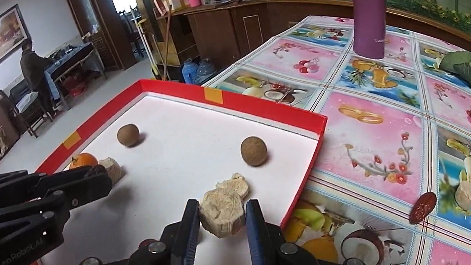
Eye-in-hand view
Find the true width of the small brown round fruit located at (x=254, y=150). (Unit: cm)
About 2.1 cm.
For this image, determine the depth of the beige chunk located at (x=222, y=218). (Unit: cm)
About 11.5 cm.
How far away does the red-rimmed white tray located at (x=194, y=129) sit from the point where this was shot in cm?
About 23.2 cm.
The red-rimmed white tray located at (x=194, y=129) is how far from the small brown round fruit located at (x=254, y=150) in cm?
About 8.3 cm.
